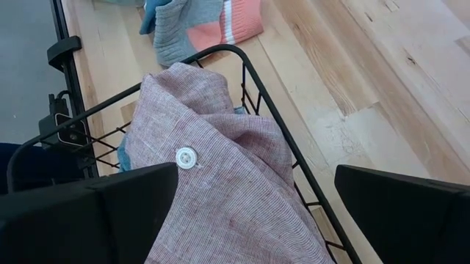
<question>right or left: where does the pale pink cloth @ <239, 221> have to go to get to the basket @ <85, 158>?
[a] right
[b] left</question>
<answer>b</answer>
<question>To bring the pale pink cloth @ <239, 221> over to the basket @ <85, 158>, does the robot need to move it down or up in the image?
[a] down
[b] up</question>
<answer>b</answer>
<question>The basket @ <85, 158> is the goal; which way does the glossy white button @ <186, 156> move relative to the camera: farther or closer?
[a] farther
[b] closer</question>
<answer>a</answer>
